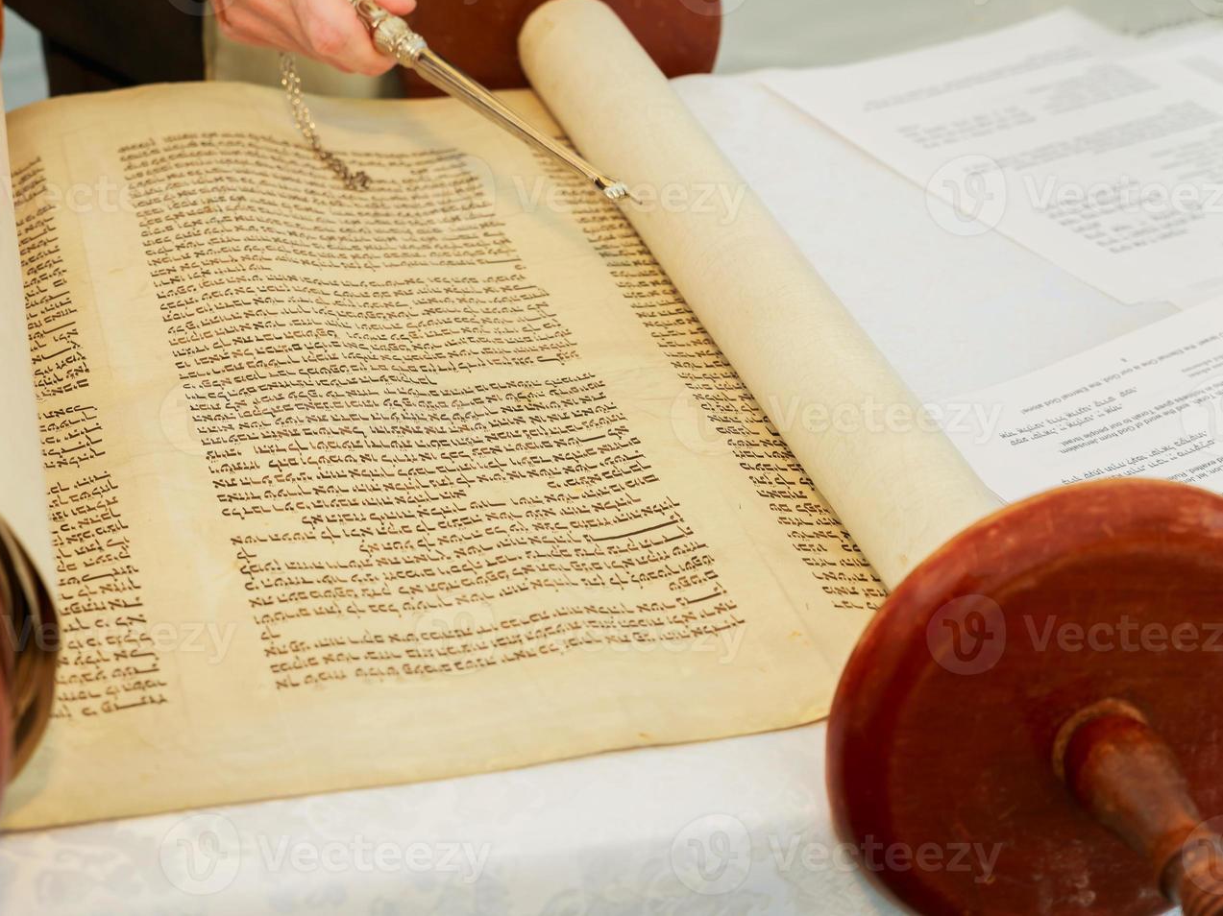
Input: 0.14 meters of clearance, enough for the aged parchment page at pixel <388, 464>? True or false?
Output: false
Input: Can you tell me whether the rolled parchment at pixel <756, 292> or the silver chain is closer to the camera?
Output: the rolled parchment
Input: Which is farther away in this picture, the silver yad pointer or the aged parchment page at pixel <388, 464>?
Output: the silver yad pointer
